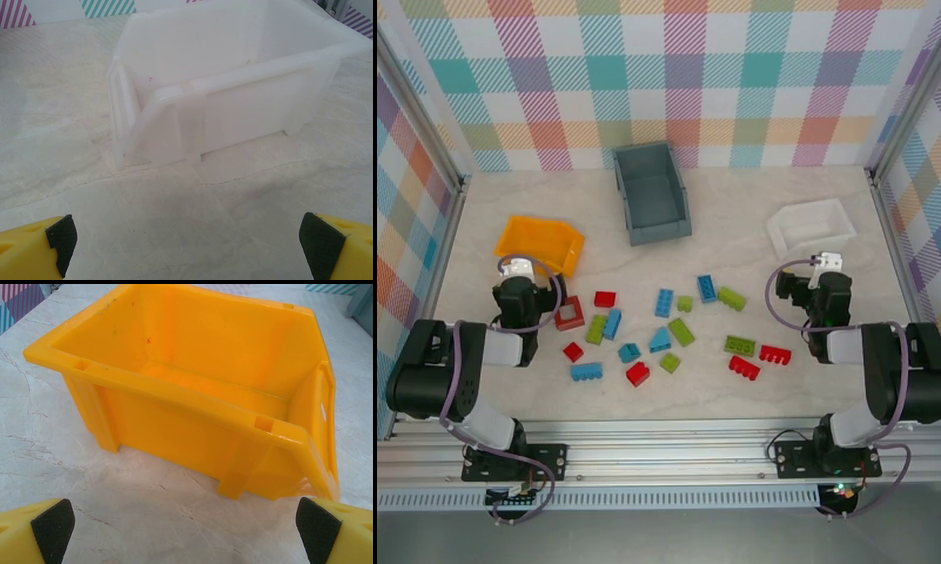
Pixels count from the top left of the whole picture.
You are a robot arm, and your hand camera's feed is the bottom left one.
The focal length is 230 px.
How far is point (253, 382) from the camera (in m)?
0.208
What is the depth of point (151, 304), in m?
0.187
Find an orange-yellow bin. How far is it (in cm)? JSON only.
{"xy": [192, 383], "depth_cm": 21.7}
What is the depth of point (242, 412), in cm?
9.6
